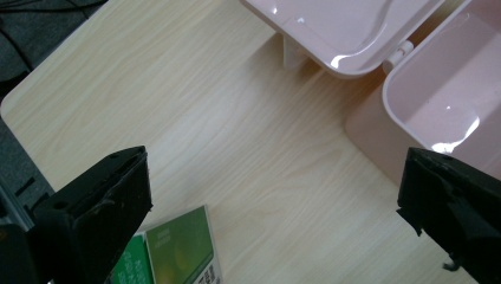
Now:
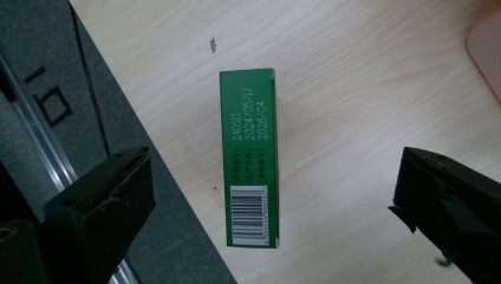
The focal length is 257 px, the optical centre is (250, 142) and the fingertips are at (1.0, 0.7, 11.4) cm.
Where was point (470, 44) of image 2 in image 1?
[349, 132]
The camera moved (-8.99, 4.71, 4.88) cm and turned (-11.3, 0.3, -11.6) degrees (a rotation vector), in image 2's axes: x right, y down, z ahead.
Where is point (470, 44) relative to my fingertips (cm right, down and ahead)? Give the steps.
Same point in image 1: (349, 132)
Lens distortion: small
Without the rotation = (349, 132) rotated by (11.3, -0.3, 11.6) degrees = (355, 101)
Parallax in x = 355 − 470 = -115 px
Pixels from centre = 355 − 250 = 105 px
Depth = (focal length × move right − pixels from centre × move ahead) / parallax = (257 × (-8.99) − 105 × 4.88) / (-115) = (-2310.43 − 512.4) / (-115) = -2822.83 / (-115) = 24.5 cm
Right of the camera ≈ 21.2 cm
Down from the camera ≈ -9.4 cm
From the fingertips = (right, down, depth) − fingertips = (21.2, -9.4, 24.5) − (1.0, 0.7, 11.4) = (20.2, -10.1, 13.1) cm
Between the fingers? no
